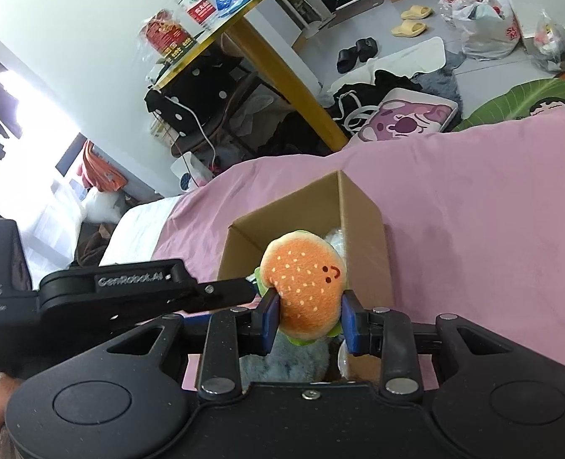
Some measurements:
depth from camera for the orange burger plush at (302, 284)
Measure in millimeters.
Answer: ~133 mm.
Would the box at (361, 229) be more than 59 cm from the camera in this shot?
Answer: Nope.
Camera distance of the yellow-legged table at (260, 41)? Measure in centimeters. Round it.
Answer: ~79 cm.
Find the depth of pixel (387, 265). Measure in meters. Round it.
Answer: ~0.27 m.
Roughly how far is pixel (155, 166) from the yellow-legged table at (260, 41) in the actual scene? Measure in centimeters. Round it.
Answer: ~90 cm.
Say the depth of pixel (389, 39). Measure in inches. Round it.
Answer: ~58 in.
